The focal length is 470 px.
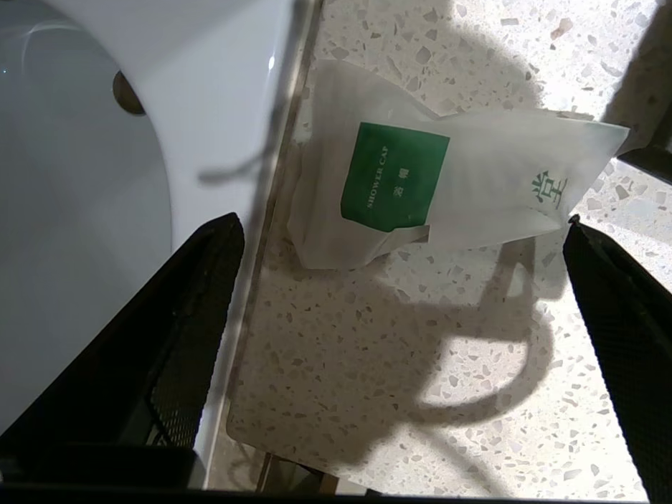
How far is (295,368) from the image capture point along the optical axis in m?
0.193

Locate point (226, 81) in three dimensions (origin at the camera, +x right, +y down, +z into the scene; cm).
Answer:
(-8.9, -13.9, 38.8)

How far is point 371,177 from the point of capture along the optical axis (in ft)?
0.437

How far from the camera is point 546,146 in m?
0.119

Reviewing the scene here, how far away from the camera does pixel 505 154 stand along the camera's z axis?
0.119 metres

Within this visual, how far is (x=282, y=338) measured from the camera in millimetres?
190

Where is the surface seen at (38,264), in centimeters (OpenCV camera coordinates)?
(-57.6, 2.5, 94.1)

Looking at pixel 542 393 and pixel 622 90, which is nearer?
pixel 622 90

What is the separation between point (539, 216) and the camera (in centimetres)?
11.9

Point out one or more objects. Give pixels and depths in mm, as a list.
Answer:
- white shower cap packet [450, 179]: 122 mm

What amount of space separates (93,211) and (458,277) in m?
0.890

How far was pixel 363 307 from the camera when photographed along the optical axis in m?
0.178

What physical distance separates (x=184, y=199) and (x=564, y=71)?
349 mm

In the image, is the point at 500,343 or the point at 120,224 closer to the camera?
the point at 500,343

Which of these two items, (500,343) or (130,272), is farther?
(130,272)

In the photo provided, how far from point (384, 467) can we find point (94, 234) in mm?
864

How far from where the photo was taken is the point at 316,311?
183mm

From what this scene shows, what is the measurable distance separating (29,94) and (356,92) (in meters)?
0.935
